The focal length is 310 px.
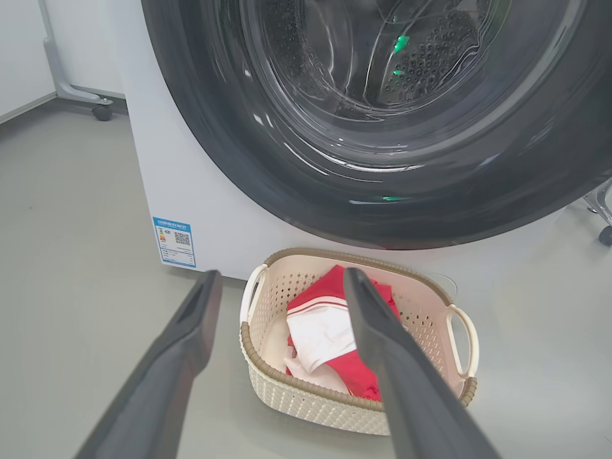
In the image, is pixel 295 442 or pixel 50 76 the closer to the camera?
pixel 295 442

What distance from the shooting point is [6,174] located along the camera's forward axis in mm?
644

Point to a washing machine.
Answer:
[182, 160]

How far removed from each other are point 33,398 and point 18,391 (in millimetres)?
22

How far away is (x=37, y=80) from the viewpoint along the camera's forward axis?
0.875 metres

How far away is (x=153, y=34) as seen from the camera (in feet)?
1.011

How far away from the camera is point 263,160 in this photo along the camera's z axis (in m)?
0.389

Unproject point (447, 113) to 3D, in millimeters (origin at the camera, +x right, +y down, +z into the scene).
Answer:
(157, -129, 364)

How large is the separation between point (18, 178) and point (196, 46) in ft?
2.079

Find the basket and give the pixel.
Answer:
(310, 408)

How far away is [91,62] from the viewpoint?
2.959 ft

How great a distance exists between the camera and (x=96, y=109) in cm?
95.8

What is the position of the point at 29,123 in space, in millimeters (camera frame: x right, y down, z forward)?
(-813, -317, 843)

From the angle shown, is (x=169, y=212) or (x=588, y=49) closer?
(x=588, y=49)

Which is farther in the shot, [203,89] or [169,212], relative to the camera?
[169,212]

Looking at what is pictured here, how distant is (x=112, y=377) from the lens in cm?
40.3

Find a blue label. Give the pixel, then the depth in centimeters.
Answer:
[174,241], 52.1 centimeters

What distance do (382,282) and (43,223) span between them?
0.644 meters

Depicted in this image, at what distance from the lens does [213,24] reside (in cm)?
31.2

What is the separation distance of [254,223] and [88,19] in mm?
864
